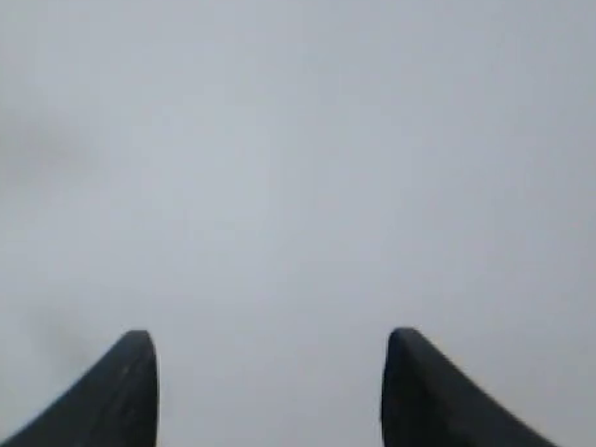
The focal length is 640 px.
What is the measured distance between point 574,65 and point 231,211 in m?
0.289

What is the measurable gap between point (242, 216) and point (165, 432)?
9.03 inches

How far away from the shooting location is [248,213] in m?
0.532

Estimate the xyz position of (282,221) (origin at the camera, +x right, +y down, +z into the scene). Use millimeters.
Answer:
(-13, -2, 535)

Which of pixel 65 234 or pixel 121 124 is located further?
pixel 65 234

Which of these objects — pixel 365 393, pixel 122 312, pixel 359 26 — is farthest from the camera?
pixel 365 393

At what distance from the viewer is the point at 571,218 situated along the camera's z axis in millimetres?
542

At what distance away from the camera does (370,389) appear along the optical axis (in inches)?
23.53

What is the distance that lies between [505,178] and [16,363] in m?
0.455

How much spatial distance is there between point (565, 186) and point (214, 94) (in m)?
0.293

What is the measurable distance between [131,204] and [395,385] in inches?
17.55

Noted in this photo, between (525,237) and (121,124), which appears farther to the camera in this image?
(525,237)

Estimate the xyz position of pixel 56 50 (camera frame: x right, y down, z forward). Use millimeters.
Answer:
(-183, -132, 478)

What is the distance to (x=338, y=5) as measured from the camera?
0.473 metres

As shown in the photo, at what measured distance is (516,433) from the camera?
0.275ft

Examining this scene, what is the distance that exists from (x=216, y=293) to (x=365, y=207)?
0.491 feet

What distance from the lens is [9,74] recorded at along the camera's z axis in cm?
48.4

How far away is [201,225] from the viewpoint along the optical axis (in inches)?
21.03

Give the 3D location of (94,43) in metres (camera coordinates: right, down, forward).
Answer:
(-0.154, -0.136, 0.477)

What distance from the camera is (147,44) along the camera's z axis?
479 mm

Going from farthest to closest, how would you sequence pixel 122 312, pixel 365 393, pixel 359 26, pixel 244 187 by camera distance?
pixel 365 393
pixel 122 312
pixel 244 187
pixel 359 26

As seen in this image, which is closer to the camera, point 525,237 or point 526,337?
point 525,237

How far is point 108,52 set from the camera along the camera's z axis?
1.574 ft
